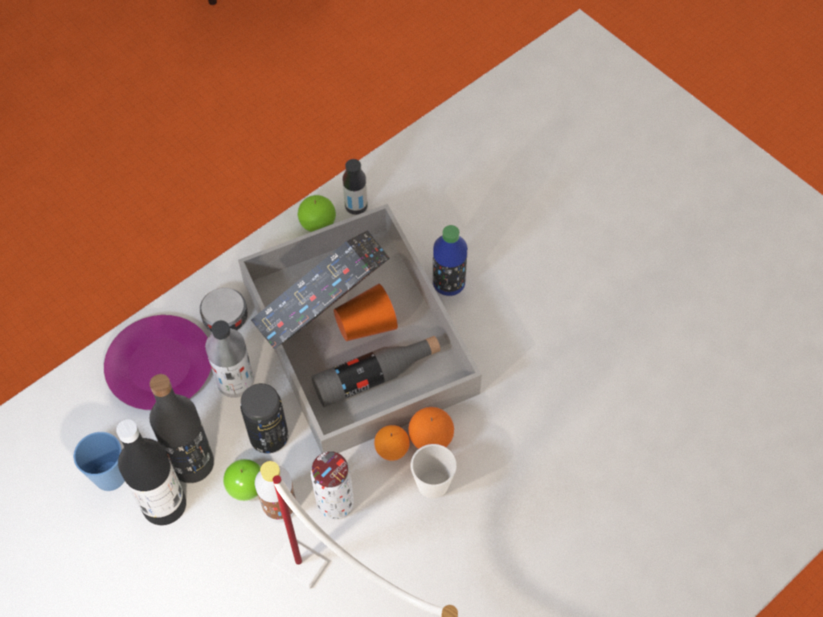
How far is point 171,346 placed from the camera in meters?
2.175

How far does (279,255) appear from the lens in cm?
221.9

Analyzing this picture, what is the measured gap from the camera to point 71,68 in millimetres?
3739

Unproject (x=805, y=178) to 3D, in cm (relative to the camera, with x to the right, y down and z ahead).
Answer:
(115.7, -38.1, 350.2)

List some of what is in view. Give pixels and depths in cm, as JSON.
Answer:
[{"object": "bottle", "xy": [149, 476], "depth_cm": 184.1}]

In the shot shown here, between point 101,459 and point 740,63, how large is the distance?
2.519 metres

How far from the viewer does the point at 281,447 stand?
6.770 feet

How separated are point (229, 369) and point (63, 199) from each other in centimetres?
166.1

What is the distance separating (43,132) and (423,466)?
82.87 inches

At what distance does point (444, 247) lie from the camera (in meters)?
2.120

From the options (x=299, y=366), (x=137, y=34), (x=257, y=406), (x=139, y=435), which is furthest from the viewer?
(x=137, y=34)

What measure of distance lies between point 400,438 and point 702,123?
95.2 centimetres

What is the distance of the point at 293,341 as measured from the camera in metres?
2.180

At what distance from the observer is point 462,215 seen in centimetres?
232.5

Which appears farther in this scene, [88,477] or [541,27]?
[541,27]

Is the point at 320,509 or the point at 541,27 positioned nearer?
the point at 320,509

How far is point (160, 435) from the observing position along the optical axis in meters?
1.884

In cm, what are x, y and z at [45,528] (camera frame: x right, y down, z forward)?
(-61.4, 36.9, 200.2)
